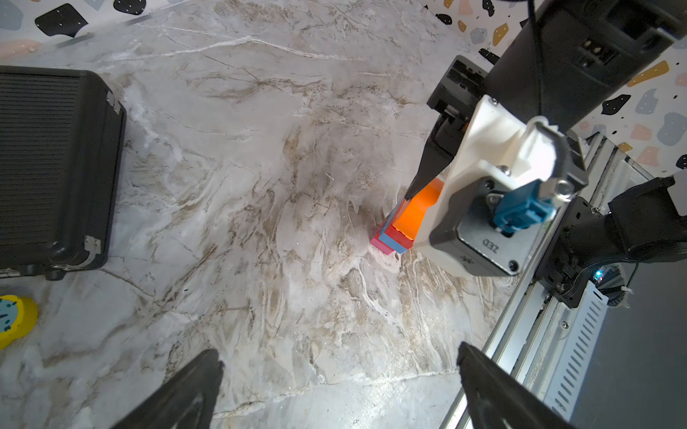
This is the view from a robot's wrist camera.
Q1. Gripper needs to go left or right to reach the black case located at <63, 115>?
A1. Left.

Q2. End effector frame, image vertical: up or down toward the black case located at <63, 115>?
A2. Up.

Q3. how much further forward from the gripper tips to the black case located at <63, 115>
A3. Approximately 209 millimeters.

